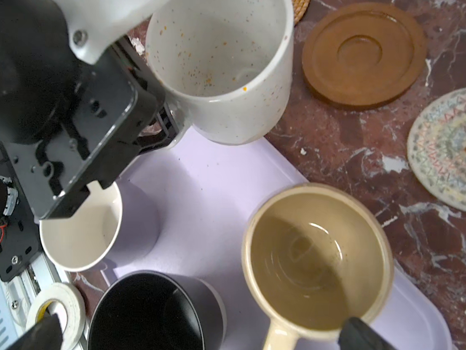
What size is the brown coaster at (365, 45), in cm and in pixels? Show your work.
Physical size ≈ 10.9 cm
Edge pixels: (354, 107), (373, 3)
Size in pixels = √((373 - 354)² + (107 - 3)²) = 106 px
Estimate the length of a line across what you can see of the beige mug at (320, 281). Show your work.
Physical size ≈ 8.3 cm
Edge pixels: (251, 290), (392, 273)
Size in pixels = √((392 - 251)² + (290 - 273)²) = 142 px
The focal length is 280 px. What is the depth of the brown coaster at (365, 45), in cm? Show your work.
Depth = focal length × physical size / size in pixels = 280 × 10.9 / 106 = 28.8 cm
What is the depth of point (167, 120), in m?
0.183
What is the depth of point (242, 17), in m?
0.210
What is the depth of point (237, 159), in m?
0.307
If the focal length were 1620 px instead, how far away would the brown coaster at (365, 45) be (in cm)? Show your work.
Depth = focal length × physical size / size in pixels = 1620 × 10.9 / 106 = 166.6 cm
